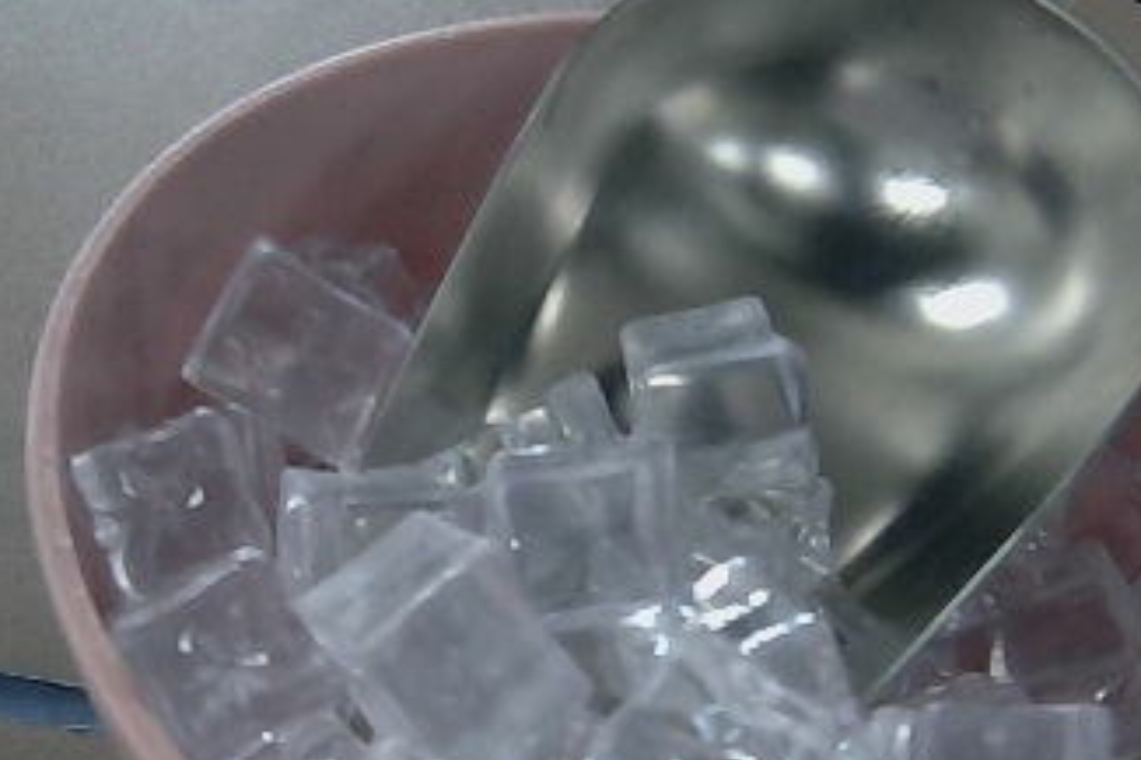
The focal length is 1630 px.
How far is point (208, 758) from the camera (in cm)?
20.2
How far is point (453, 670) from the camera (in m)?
0.207
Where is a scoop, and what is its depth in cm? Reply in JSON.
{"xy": [859, 131], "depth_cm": 23.9}
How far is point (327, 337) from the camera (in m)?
0.247
